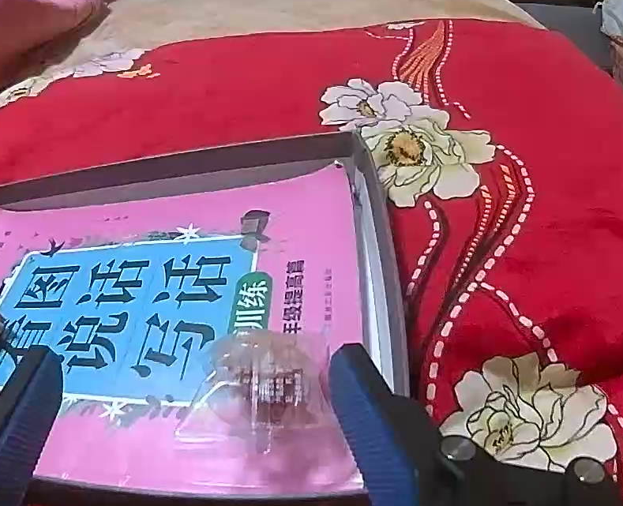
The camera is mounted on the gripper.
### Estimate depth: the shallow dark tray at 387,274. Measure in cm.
22.2 cm.

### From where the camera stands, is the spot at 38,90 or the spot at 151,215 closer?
The spot at 151,215.

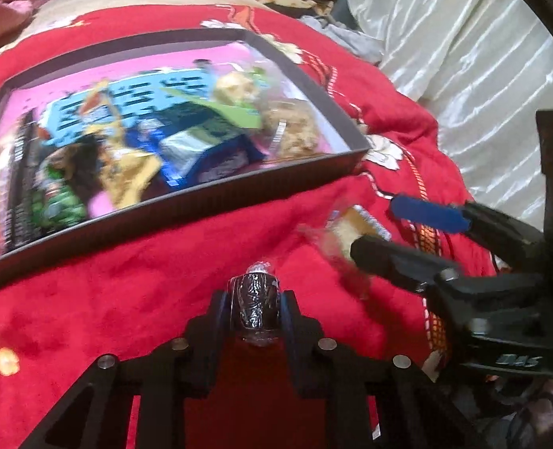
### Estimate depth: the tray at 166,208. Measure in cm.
10.5 cm.

